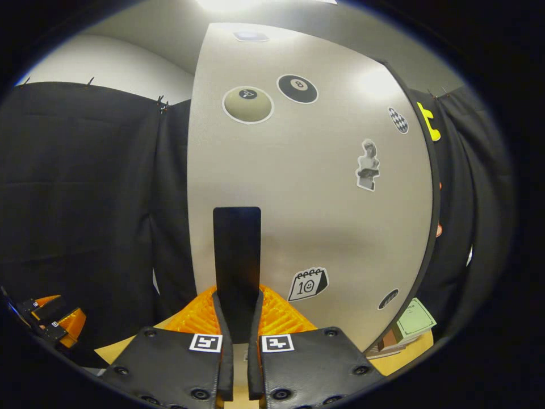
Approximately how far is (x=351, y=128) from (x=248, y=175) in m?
0.12

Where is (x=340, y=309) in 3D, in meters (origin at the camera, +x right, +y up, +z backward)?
(0.077, -0.121, -0.149)

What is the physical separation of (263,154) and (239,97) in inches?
2.84

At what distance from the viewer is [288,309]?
0.319 ft

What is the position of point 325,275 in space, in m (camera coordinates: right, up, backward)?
(0.050, -0.071, -0.147)

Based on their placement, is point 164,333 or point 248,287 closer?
point 164,333

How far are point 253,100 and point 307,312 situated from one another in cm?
23.4

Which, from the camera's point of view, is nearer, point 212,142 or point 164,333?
point 164,333

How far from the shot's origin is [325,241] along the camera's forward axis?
0.482 ft

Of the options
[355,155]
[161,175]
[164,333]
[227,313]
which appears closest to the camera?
[164,333]

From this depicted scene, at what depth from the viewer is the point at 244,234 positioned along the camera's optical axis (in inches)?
4.34

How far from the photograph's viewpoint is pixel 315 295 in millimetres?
146

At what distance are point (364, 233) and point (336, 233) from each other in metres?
0.03

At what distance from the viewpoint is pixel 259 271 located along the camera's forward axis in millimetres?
112

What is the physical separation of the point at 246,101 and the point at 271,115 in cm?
2.9

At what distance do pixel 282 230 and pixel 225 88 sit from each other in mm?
164

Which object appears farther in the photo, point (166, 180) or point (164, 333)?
point (166, 180)

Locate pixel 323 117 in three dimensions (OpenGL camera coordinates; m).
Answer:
(0.051, 0.091, -0.148)

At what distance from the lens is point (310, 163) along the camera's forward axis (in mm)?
146

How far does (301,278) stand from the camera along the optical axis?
0.14 m

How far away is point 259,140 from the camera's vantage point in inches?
5.58

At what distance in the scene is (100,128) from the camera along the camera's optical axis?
25.4 centimetres

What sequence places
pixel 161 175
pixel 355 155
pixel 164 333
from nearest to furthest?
pixel 164 333
pixel 355 155
pixel 161 175
